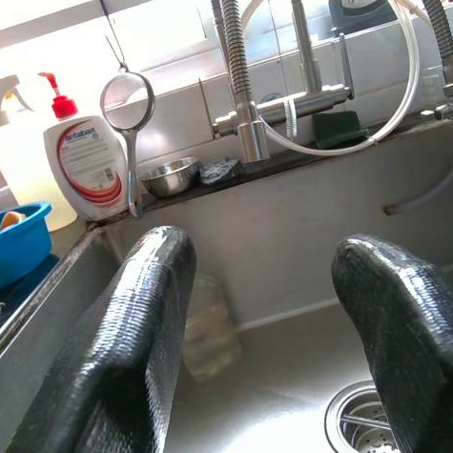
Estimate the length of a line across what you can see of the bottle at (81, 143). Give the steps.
Actual size ≈ 16.2 cm
Edges: (66, 96), (106, 216)
Apparent size = sqrt((106 - 66)^2 + (216 - 96)^2) = 126 px
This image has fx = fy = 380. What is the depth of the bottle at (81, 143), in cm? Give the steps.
Depth = focal length * actual size / apparent size = 380 * 16.2 / 126 = 48.9 cm
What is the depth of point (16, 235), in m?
0.36
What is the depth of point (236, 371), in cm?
52.5
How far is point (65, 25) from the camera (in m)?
0.51
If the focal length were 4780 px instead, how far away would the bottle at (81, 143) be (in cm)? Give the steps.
Depth = focal length * actual size / apparent size = 4780 * 16.2 / 126 = 614.6 cm
